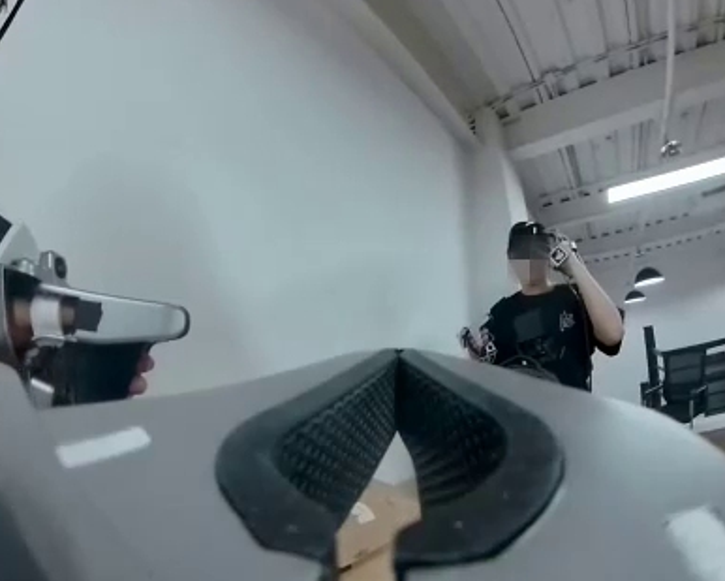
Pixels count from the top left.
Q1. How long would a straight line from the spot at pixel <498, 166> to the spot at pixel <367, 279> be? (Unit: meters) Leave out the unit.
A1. 1.344

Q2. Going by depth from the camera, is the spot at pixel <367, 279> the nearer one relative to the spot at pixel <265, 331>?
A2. No

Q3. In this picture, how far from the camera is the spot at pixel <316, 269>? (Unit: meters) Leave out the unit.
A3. 0.816

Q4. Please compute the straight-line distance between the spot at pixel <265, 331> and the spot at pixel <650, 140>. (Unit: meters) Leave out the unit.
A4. 3.441

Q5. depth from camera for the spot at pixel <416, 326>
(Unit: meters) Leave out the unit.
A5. 1.139

